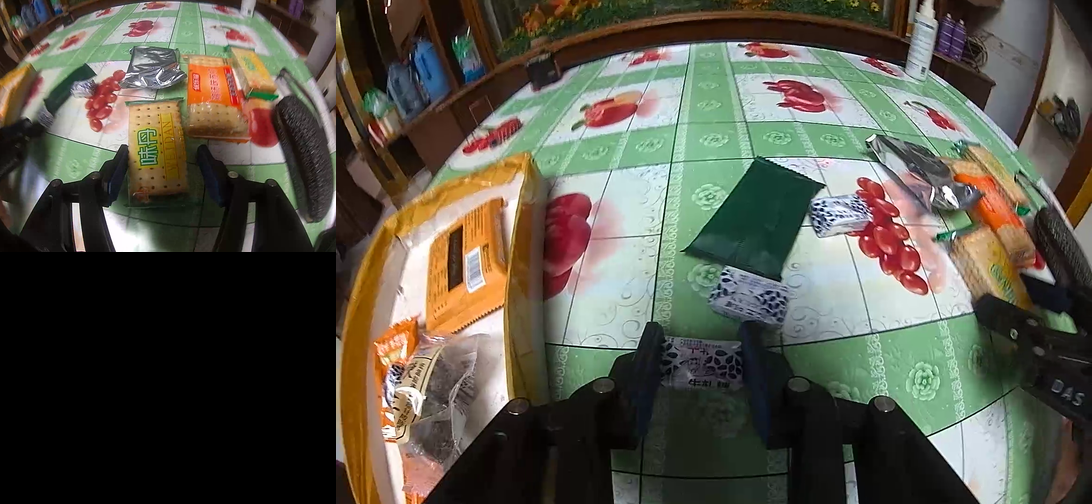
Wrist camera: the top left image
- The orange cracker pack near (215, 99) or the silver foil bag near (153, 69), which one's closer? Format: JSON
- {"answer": "orange cracker pack"}
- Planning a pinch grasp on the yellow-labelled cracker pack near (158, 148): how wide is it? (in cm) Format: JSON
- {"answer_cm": 4.6}
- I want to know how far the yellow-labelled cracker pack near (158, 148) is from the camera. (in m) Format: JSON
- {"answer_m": 0.111}
